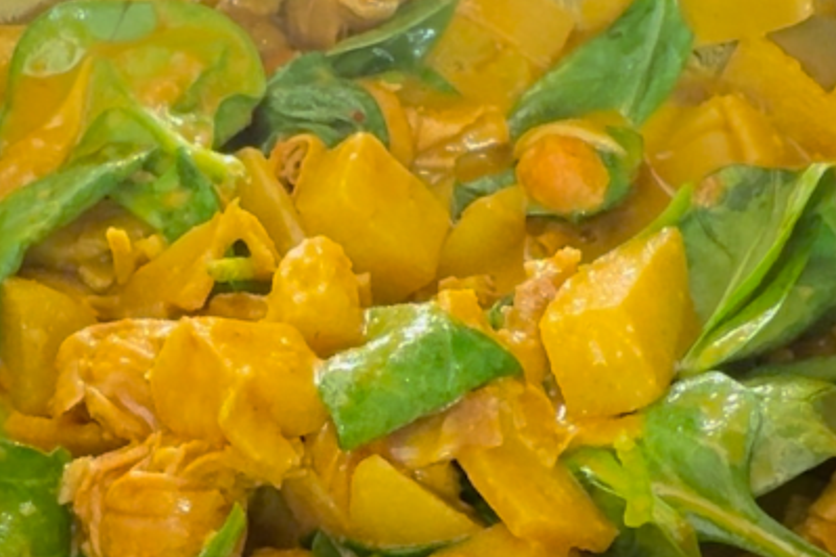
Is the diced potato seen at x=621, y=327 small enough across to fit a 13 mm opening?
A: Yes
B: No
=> B
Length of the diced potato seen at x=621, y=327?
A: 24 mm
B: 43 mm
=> B
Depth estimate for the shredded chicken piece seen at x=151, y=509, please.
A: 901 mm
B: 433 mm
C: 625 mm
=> B
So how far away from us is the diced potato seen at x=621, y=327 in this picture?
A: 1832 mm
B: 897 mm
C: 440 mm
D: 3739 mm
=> C
